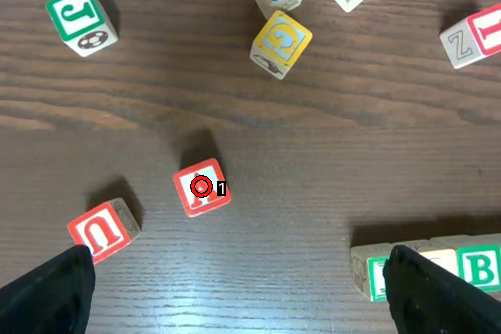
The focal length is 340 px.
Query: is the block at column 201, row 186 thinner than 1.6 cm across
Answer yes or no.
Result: no
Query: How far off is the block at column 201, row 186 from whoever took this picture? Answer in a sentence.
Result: The depth of the block at column 201, row 186 is 21.9 cm.
